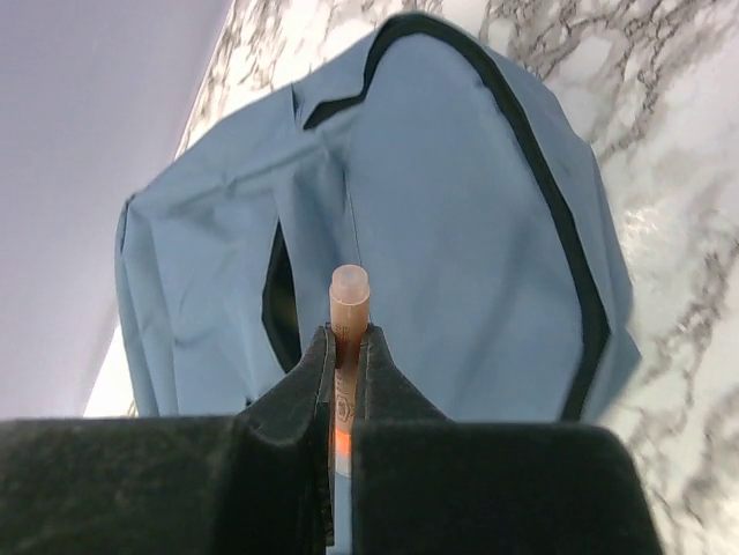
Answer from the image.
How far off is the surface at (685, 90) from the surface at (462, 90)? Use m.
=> ~0.136 meters
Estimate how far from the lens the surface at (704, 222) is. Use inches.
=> 9.8 inches, roughly.
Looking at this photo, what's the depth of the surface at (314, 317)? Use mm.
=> It's 313 millimeters away.
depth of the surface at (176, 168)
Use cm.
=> It's about 40.3 centimeters away.
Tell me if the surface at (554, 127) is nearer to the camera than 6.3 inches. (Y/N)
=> N
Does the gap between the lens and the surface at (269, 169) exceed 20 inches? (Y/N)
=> N
